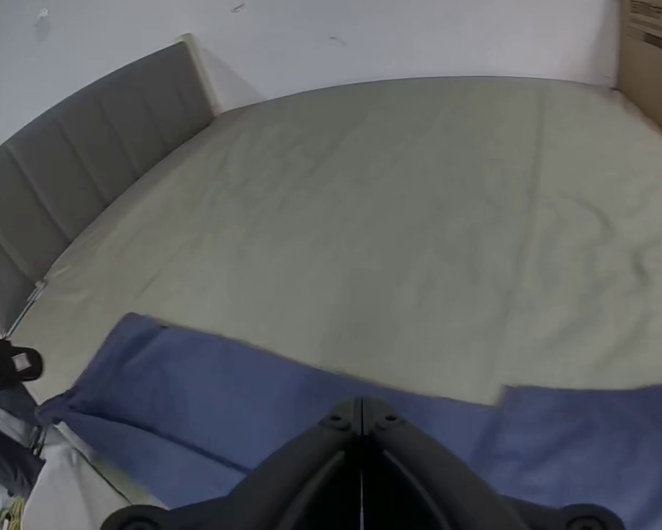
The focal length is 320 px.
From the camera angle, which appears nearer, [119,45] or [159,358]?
[159,358]

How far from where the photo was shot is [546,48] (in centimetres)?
68.4

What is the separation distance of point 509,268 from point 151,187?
85.7 centimetres

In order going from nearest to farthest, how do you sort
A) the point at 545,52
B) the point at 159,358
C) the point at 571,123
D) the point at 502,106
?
the point at 159,358 < the point at 571,123 < the point at 502,106 < the point at 545,52

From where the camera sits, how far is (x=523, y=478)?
0.163 metres

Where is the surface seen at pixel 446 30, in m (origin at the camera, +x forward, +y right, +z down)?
(0.774, 0.339, -0.725)

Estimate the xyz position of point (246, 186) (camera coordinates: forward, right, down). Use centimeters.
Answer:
(57.8, -15.9, -14.6)

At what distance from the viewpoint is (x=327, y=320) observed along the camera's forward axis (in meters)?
0.313

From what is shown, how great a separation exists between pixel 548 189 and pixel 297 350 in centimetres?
38.5

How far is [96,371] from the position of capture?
1.102ft

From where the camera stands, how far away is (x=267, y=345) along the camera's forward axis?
310mm

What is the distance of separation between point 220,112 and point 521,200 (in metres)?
1.267

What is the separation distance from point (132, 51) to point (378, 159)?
1431mm

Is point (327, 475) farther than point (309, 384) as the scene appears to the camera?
No

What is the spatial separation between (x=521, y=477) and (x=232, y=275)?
0.374m

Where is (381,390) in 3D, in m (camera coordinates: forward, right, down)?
(0.246, 0.040, 0.103)

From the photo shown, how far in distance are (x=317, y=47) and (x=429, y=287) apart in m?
1.014

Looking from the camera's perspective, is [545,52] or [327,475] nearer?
[327,475]

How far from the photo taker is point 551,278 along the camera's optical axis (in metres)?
0.271

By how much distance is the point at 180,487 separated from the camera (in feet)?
0.676

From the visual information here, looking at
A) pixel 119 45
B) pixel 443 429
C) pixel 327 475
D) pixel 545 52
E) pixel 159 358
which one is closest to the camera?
pixel 327 475

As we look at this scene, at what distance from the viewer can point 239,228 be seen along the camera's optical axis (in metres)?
0.477

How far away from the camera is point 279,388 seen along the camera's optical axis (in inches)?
10.48
